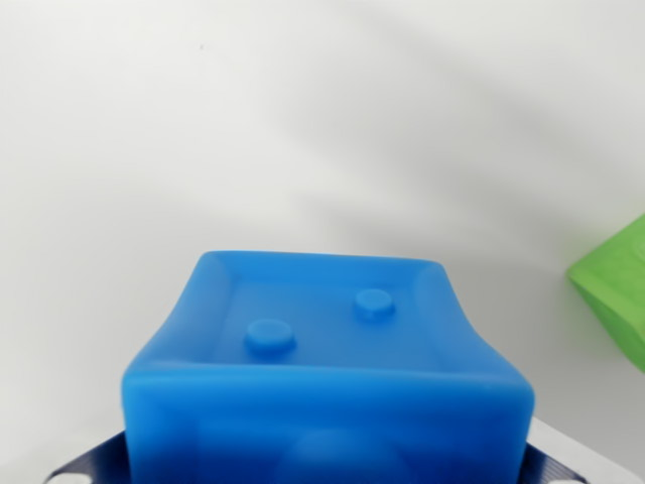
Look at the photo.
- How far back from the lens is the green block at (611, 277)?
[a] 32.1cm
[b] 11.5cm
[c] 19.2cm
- c
